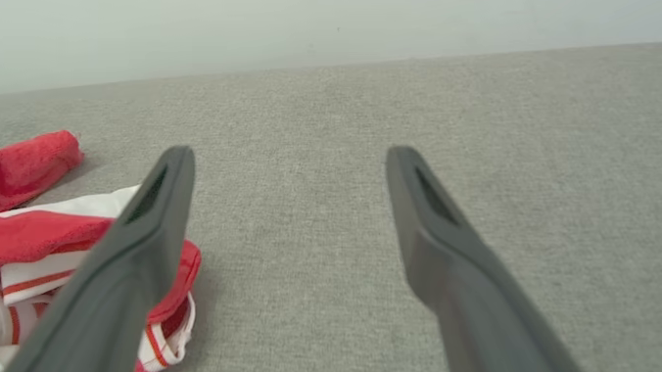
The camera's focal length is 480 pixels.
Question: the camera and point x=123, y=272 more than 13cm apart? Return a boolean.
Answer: false

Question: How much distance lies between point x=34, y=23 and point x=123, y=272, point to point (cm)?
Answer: 73.4

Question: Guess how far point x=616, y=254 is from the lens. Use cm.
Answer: 25.0

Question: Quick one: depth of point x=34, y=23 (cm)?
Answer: 63.7

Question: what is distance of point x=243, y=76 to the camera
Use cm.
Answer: 46.3

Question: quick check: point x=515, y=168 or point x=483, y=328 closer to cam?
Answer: point x=483, y=328

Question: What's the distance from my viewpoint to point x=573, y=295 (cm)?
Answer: 23.5

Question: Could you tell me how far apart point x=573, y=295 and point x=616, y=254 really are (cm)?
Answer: 3.6

